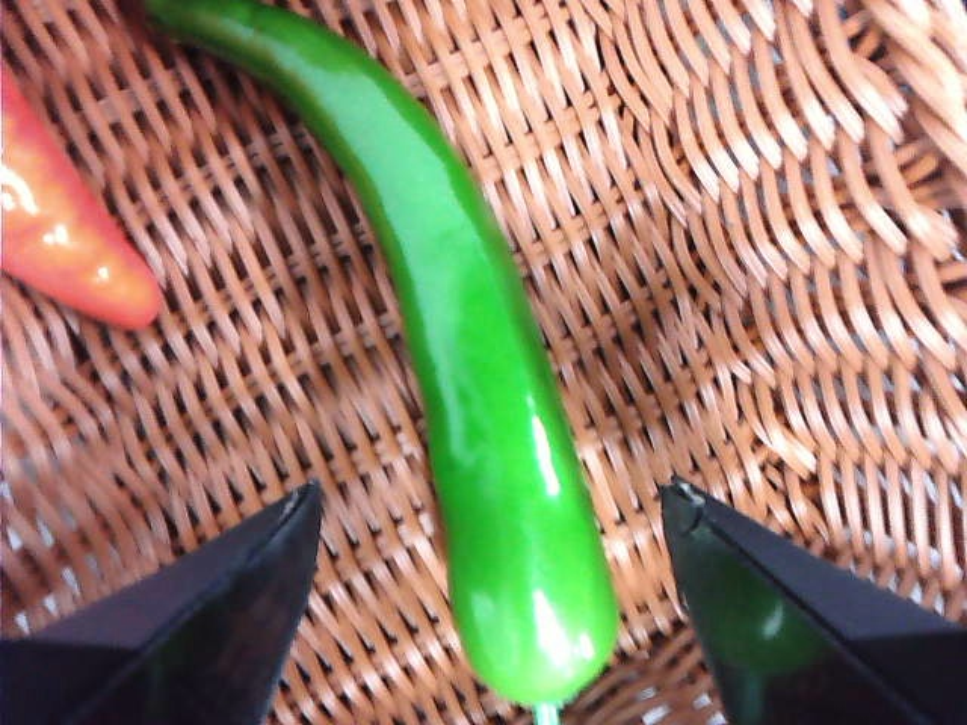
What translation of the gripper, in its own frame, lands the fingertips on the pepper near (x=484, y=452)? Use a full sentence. Your fingertips get to the pepper near (x=484, y=452) if you move the hand 0.2 centimeters left, 1.2 centimeters up and 0.2 centimeters back.
